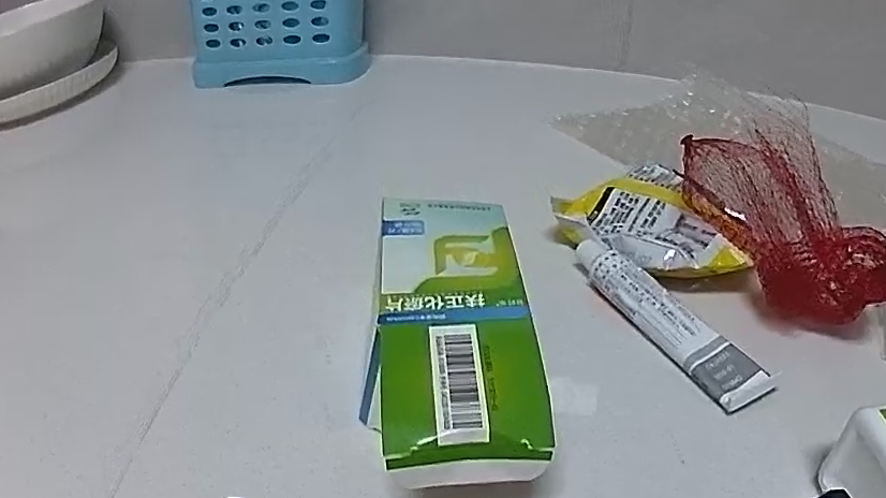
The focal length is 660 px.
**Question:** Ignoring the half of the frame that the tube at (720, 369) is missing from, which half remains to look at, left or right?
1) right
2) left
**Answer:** 1

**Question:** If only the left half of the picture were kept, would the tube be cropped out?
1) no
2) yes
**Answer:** 2

